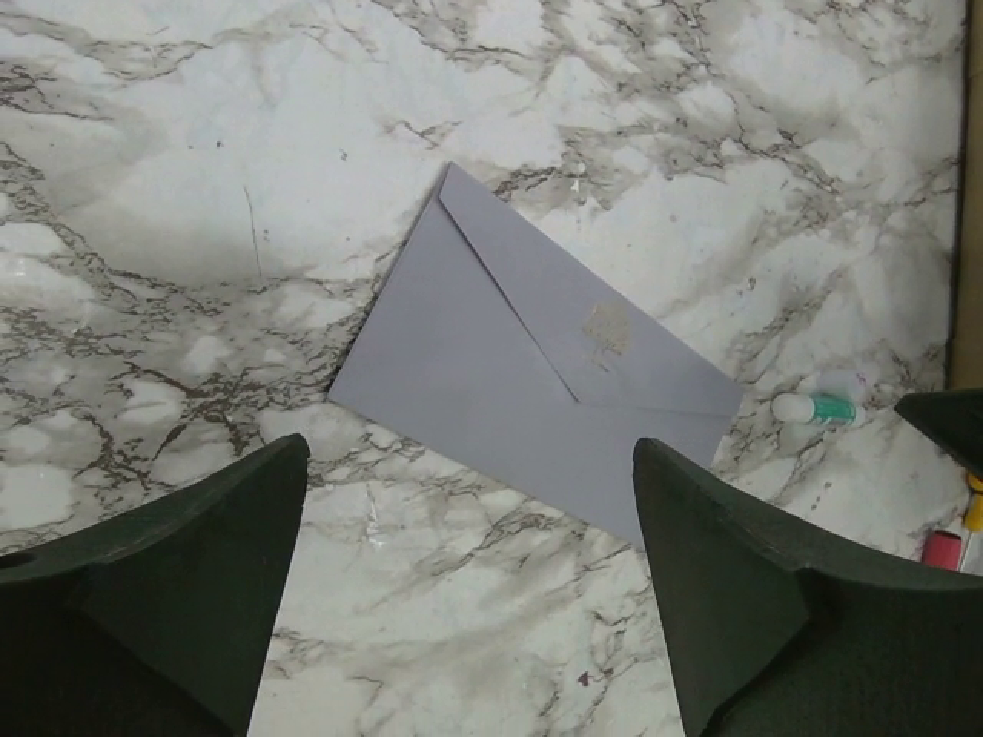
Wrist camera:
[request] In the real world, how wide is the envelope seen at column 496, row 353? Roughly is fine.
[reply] The envelope seen at column 496, row 353: about 11 cm.
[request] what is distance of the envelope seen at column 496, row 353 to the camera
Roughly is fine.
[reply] About 27 cm from the camera.
